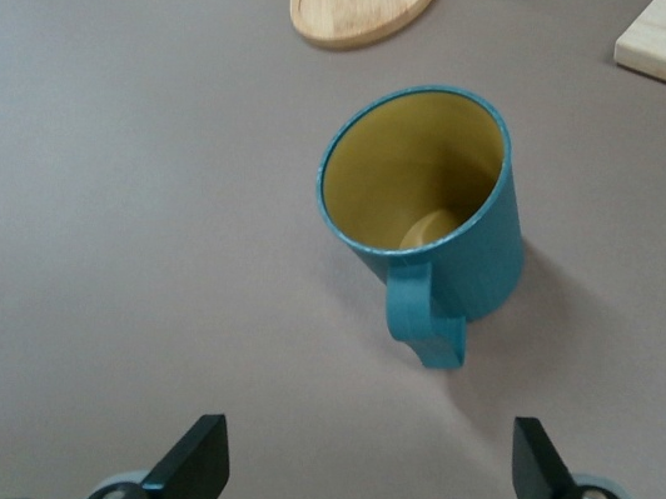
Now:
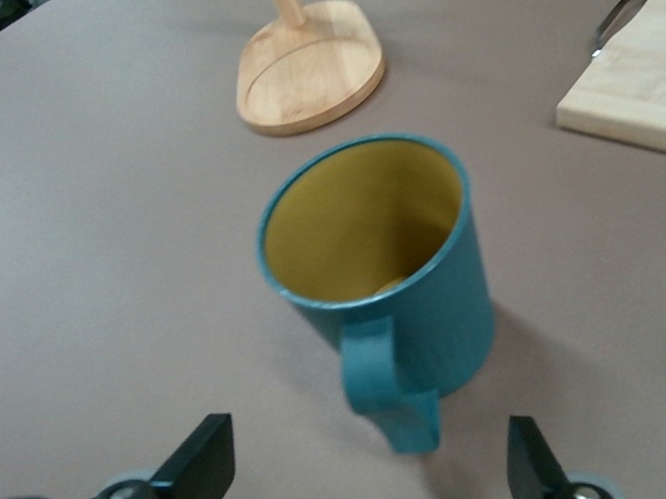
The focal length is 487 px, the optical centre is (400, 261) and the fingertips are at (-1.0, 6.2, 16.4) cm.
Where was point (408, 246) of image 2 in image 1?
[450, 184]
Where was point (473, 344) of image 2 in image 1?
[501, 282]
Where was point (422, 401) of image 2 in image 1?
[451, 327]
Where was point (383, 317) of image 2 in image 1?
[424, 263]
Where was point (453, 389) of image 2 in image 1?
[480, 316]
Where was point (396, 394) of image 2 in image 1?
[429, 329]
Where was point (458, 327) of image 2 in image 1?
[489, 269]
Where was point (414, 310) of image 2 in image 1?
[452, 258]
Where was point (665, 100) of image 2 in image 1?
out of view
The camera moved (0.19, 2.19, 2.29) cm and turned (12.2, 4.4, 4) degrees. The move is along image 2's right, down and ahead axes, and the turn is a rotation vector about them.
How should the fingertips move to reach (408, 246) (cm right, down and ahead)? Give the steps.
Match in image 1: (450, 184)
Lens distortion: small
With the camera's turn undone = (450, 184) rotated by (-12.2, -4.4, -4) degrees = (410, 286)
Parallax in y = 286 - 246 = 40 px
Pixels from centre = 286 - 261 = 25 px
Depth = (focal length * move down - pixels from centre * move ahead) / parallax = (487 * 2.19 - 25 * 2.29) / 40 = (1066.53 - 57.25) / 40 = 1009.28 / 40 = 25.2 cm
Right of the camera = (x - centre x) * depth / focal length = (408 - 400) * 25.2 / 487 = 0.4 cm
Down from the camera = (y - centre y) * depth / focal length = (246 - 261) * 25.2 / 487 = -0.8 cm
From the fingertips = (right, down, depth) - fingertips = (0.4, -0.8, 25.2) - (-1.0, 6.2, 16.4) = (1.4, -7.0, 8.8) cm
Between the fingers? no
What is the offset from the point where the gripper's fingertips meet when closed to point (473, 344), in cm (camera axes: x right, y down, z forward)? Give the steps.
Match in image 1: (501, 282)
Lens distortion: small
With the camera's turn undone = (501, 282) rotated by (-12.2, -4.4, -4) degrees = (470, 381)
Parallax in y = 381 - 344 = 37 px
Pixels from centre = 381 - 261 = 120 px
Depth = (focal length * move down - pixels from centre * move ahead) / parallax = (487 * 2.19 - 120 * 2.29) / 37 = (1066.53 - 274.8) / 37 = 791.73 / 37 = 21.4 cm
Right of the camera = (x - centre x) * depth / focal length = (473 - 400) * 21.4 / 487 = 3.2 cm
Down from the camera = (y - centre y) * depth / focal length = (344 - 261) * 21.4 / 487 = 3.6 cm
From the fingertips = (right, down, depth) - fingertips = (3.2, 3.6, 21.4) - (-1.0, 6.2, 16.4) = (4.2, -2.6, 5.0) cm
Between the fingers? no
